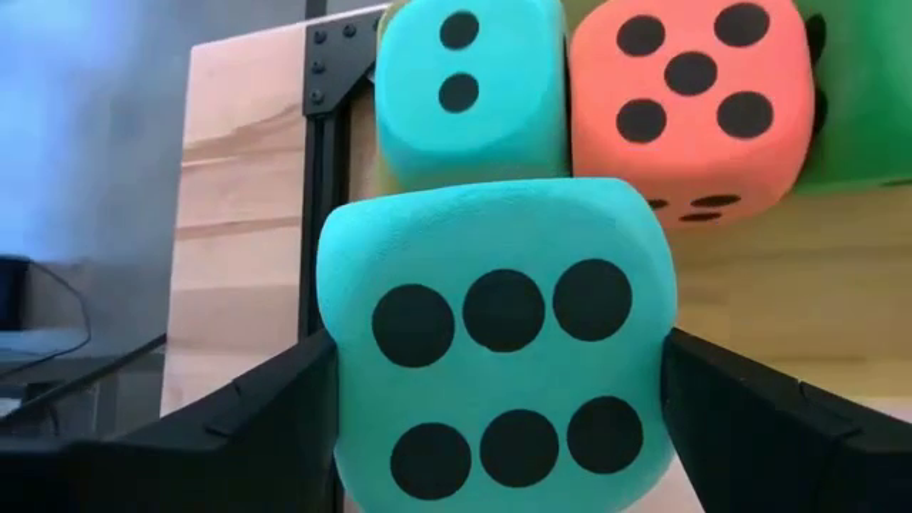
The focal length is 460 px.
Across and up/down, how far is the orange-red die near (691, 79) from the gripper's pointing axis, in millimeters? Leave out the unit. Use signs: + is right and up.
(70, 60)
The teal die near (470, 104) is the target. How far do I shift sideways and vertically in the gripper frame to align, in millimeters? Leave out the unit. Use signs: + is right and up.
(-6, 51)
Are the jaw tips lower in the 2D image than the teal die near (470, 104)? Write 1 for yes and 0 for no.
1
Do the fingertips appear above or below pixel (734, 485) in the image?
above
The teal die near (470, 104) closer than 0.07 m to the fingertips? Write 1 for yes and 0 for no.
0
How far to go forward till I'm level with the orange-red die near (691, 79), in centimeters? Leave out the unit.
7.4
